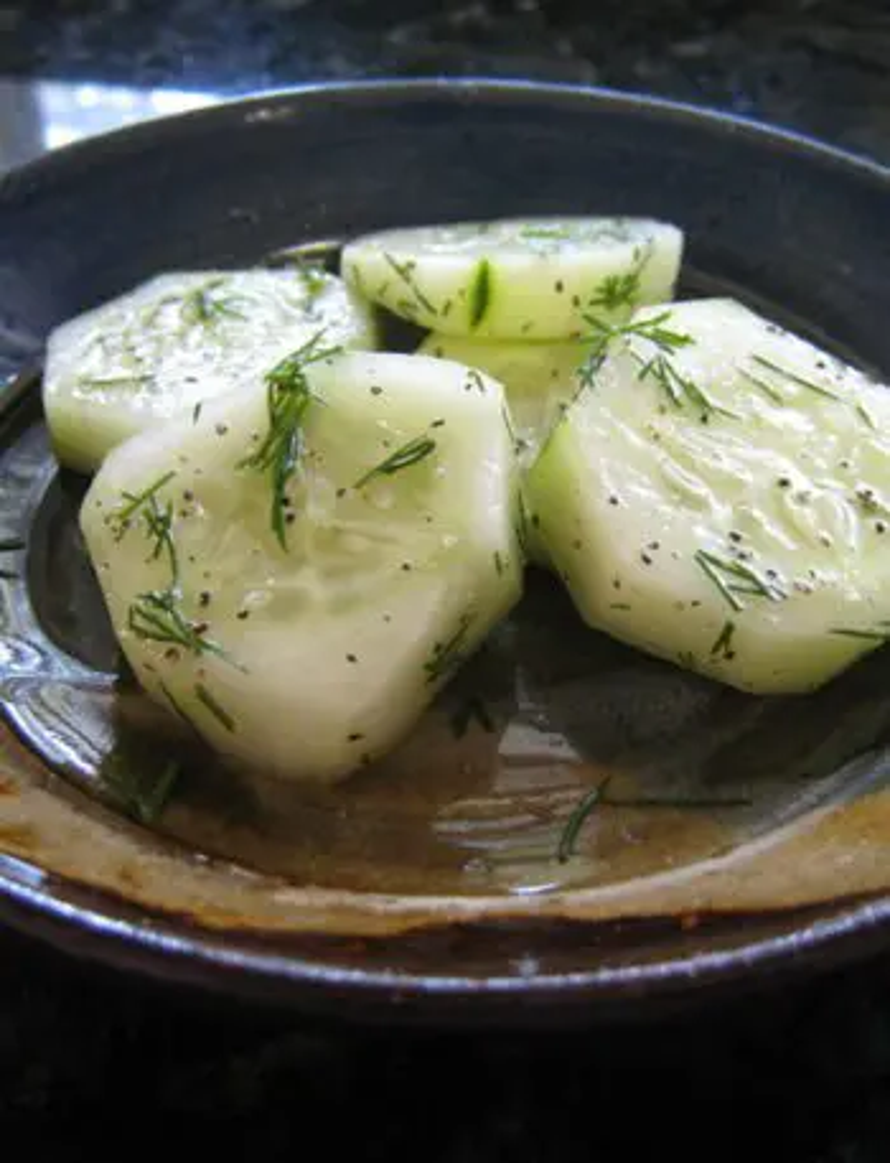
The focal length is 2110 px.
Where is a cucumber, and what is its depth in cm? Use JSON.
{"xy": [311, 556], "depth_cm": 21.6}
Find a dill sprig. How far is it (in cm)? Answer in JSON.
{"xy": [286, 426], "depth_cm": 21.8}
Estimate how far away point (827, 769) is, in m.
0.221
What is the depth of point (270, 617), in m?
0.213
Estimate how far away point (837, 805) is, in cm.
21.5
